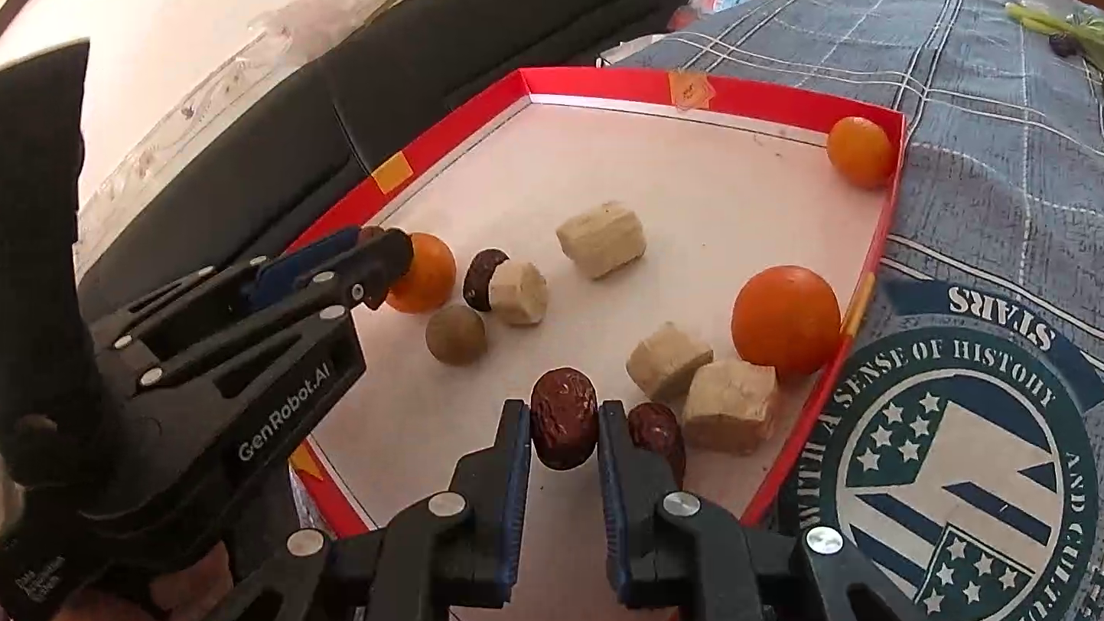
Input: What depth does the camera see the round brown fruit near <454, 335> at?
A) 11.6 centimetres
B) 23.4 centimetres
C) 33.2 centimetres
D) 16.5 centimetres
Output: D)
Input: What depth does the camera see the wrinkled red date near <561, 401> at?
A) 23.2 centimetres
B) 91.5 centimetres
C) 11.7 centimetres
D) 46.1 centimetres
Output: C)
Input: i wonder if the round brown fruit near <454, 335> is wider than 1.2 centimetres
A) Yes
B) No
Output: A)
